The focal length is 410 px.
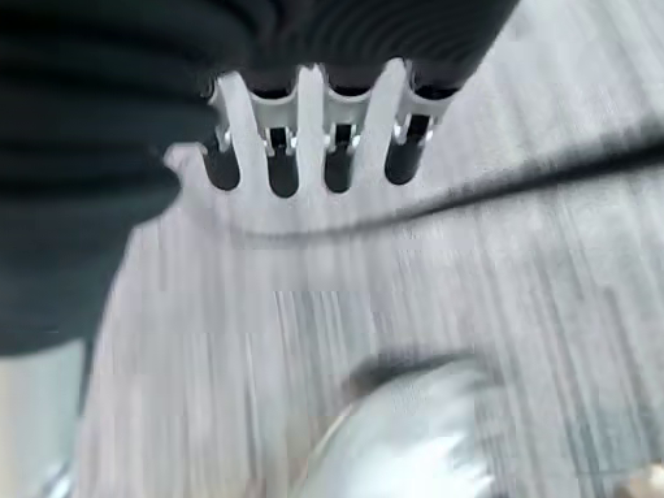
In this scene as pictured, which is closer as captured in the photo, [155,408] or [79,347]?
[79,347]

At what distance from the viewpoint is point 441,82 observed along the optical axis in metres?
0.112

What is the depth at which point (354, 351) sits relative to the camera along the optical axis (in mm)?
494

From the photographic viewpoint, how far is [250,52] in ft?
0.234

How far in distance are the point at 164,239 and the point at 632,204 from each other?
1.906 feet

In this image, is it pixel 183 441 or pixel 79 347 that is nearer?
pixel 79 347

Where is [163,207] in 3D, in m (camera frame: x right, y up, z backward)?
(-0.030, 0.007, -0.071)

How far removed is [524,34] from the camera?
567 mm

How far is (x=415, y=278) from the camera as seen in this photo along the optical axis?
0.507 metres

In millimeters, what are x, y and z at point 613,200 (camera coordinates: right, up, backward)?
(331, 57, -525)

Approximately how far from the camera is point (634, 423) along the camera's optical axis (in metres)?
0.474

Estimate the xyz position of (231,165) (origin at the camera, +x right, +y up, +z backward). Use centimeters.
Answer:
(-4.6, 3.8, -18.5)

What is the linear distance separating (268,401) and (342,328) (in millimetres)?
126

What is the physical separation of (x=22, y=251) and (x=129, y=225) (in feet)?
0.055

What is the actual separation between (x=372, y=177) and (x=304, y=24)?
47.1cm

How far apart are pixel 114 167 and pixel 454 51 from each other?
0.234 feet

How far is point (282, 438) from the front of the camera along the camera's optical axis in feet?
1.583

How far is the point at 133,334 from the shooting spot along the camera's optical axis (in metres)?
0.523

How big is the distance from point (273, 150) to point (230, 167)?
2.8 centimetres

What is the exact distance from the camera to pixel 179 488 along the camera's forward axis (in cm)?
48.9
